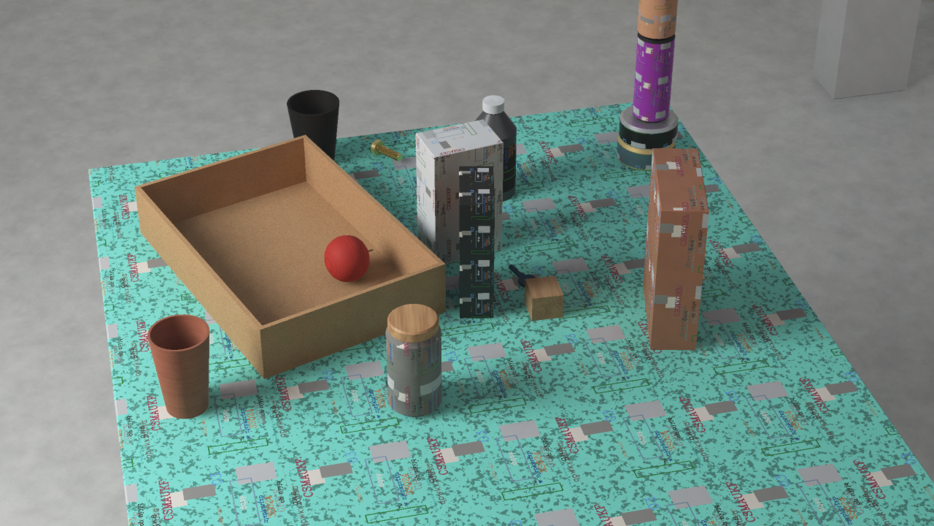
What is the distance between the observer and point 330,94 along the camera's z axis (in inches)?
95.89

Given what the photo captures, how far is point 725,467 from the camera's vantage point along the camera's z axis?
1911mm

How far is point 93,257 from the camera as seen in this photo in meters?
3.548

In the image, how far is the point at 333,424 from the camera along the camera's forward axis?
6.479 ft

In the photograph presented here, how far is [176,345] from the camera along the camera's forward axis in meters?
1.986

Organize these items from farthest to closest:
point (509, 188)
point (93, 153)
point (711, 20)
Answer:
1. point (711, 20)
2. point (93, 153)
3. point (509, 188)

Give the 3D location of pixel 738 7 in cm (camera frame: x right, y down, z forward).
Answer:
(73.4, -68.9, 452.8)

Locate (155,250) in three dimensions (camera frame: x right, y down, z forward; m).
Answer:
(-0.423, -0.016, 2.273)

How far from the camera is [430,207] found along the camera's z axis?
7.241ft

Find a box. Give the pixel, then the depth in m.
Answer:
(444, 182), 2.173 m

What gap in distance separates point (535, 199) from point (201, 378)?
63.0 centimetres

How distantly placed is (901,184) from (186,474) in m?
2.328

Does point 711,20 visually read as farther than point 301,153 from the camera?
Yes

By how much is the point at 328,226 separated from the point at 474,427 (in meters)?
0.470

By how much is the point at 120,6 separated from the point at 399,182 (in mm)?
2346

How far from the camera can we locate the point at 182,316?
196.9cm

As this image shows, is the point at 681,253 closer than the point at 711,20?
Yes

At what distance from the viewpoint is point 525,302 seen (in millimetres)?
2174
